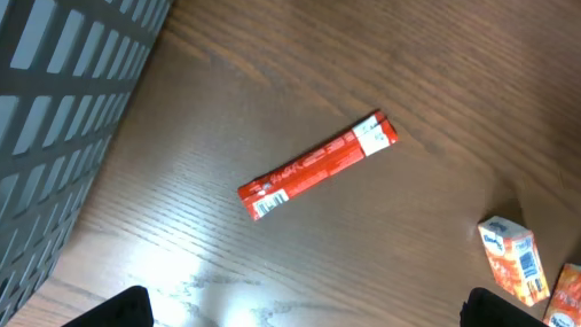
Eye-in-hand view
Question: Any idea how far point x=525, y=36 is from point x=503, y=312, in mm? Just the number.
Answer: 370

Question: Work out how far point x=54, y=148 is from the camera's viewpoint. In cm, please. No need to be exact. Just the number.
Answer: 19

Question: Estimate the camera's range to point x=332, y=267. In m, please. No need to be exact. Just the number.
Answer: 0.38

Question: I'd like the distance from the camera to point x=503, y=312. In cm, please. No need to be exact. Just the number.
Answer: 7

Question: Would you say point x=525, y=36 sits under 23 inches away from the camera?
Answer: yes

